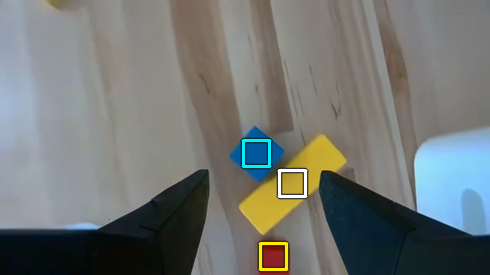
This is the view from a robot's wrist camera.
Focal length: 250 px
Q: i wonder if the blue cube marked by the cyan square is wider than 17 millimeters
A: yes
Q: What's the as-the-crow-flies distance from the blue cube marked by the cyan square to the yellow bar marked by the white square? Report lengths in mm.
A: 39 millimeters
